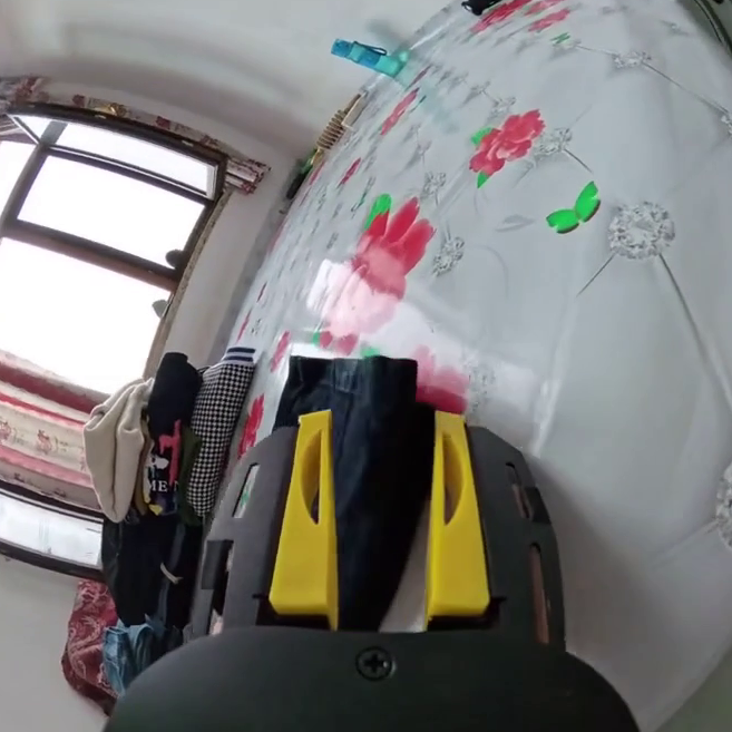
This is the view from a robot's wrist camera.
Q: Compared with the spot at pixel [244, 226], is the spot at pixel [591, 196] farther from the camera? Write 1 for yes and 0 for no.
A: 0
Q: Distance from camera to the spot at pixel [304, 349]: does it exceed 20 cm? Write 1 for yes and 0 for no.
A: 1
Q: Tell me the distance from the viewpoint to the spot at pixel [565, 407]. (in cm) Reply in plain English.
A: 11.1 cm.
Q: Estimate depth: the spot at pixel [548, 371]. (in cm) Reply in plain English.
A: It's roughly 12.4 cm from the lens.
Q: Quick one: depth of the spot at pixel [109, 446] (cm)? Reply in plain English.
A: About 57.3 cm.
